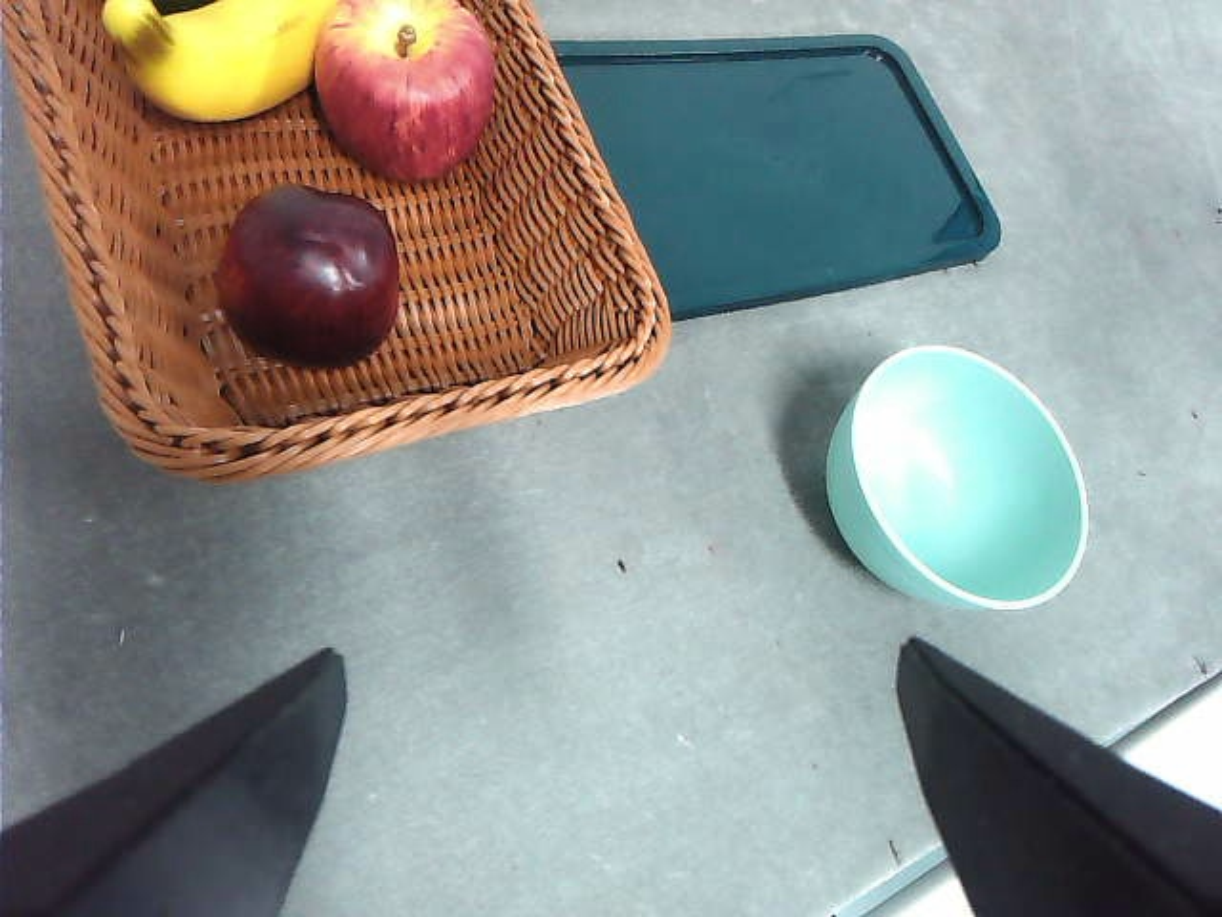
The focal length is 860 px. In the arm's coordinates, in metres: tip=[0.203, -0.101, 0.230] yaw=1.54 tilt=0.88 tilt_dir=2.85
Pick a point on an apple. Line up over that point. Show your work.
Apple: at (405, 83)
Where the gripper would land: (446, 818)
Gap right in the picture ≈ -0.049 m
Gap up in the picture ≈ 0.246 m
Picture right, in the arm's axes = (cos(yaw), sin(yaw)) = (cos(1.54), sin(1.54)) = (0.031, 1.000)
Picture up, in the arm's axes = (-sin(yaw), cos(yaw)) = (-1.000, 0.031)
Move = gap right · picture right + gap up · picture up = -0.049 · (0.031, 1.000) + 0.246 · (-1.000, 0.031) = (-0.248, -0.041) m
Target = tip + move = (0.203, -0.101) + (-0.248, -0.041) = (-0.045, -0.142) m
Distance to move = √((-0.248)² + (-0.041)²) = 0.251 m
Lined up before moving (within 0.02 m)? 0.251 ≥ 0.02, so no
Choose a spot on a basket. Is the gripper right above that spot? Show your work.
Basket: at (571, 251)
Where the gripper would land: (446, 818)
Gap right in the picture ≈ 0.025 m
Gap up in the picture ≈ 0.214 m
Picture right, in the arm's axes = (cos(yaw), sin(yaw)) = (cos(1.54), sin(1.54)) = (0.031, 1.000)
Picture up, in the arm's axes = (-sin(yaw), cos(yaw)) = (-1.000, 0.031)
Move = gap right · picture right + gap up · picture up = 0.025 · (0.031, 1.000) + 0.214 · (-1.000, 0.031) = (-0.213, 0.032) m
Target = tip + move = (0.203, -0.101) + (-0.213, 0.032) = (-0.010, -0.069) m
Distance to move = √((-0.213)² + 0.032²) = 0.215 m
Lined up (within 0.02 m)? 0.215 ≥ 0.02, so no
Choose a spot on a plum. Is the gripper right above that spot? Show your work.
Plum: at (308, 274)
Where the gripper would land: (446, 818)
Gap right in the picture ≈ -0.069 m
Gap up in the picture ≈ 0.158 m
Picture right, in the arm's axes = (cos(yaw), sin(yaw)) = (cos(1.54), sin(1.54)) = (0.031, 1.000)
Picture up, in the arm's axes = (-sin(yaw), cos(yaw)) = (-1.000, 0.031)
Move = gap right · picture right + gap up · picture up = -0.069 · (0.031, 1.000) + 0.158 · (-1.000, 0.031) = (-0.160, -0.064) m
Target = tip + move = (0.203, -0.101) + (-0.160, -0.064) = (0.043, -0.165) m
Distance to move = √((-0.160)² + (-0.064)²) = 0.172 m
Lined up (within 0.02 m)? 0.172 ≥ 0.02, so no
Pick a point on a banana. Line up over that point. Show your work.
Banana: at (218, 56)
Where the gripper would land: (446, 818)
Gap right in the picture ≈ -0.114 m
Gap up in the picture ≈ 0.246 m
Picture right, in the arm's axes = (cos(yaw), sin(yaw)) = (cos(1.54), sin(1.54)) = (0.031, 1.000)
Picture up, in the arm's axes = (-sin(yaw), cos(yaw)) = (-1.000, 0.031)
Move = gap right · picture right + gap up · picture up = -0.114 · (0.031, 1.000) + 0.246 · (-1.000, 0.031) = (-0.250, -0.106) m
Target = tip + move = (0.203, -0.101) + (-0.250, -0.106) = (-0.047, -0.207) m
Distance to move = √((-0.250)² + (-0.106)²) = 0.272 m
Lined up before moving (within 0.02 m)? 0.272 ≥ 0.02, so no
